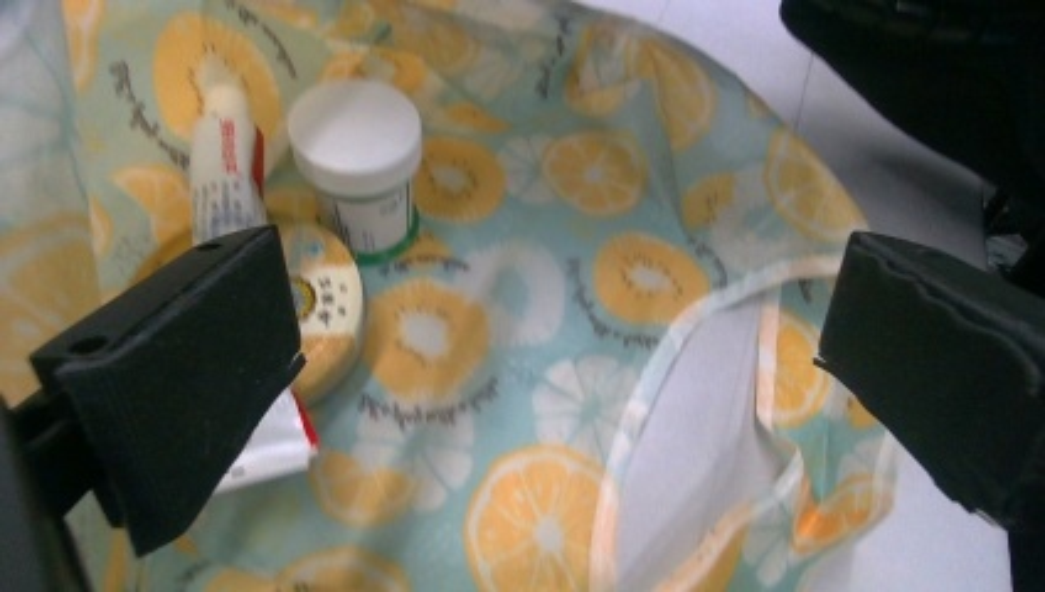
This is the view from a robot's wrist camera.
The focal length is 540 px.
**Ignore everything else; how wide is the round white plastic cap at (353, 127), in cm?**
~3.9 cm

